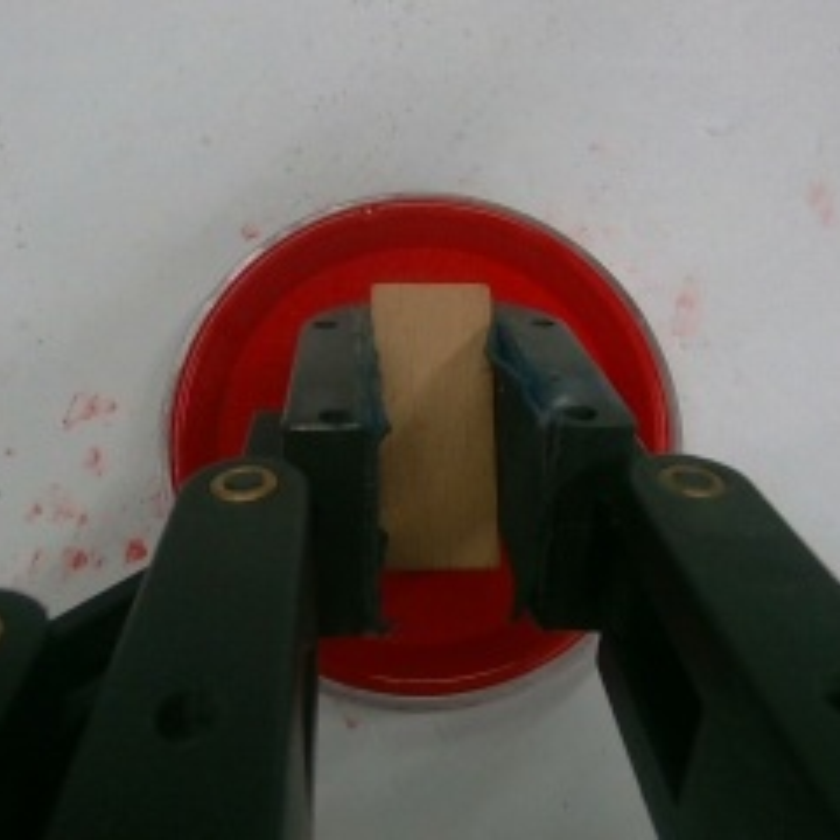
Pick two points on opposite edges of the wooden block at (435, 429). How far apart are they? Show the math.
Real size ~ 3.9 cm
Edges: (431, 283), (439, 567)
Size in pixels = sqrt((439 - 431)**2 + (567 - 283)**2) = 284 px
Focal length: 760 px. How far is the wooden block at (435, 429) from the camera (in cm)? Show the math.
Distance from the camera = focal length * real size / size in pixels = 760 * 3.9 / 284 = 10.4 cm
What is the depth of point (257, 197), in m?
0.14
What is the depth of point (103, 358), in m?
0.13
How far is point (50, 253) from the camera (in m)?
0.14
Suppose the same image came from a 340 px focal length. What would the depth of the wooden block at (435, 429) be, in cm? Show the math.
Distance from the camera = focal length * real size / size in pixels = 340 * 3.9 / 284 = 4.7 cm
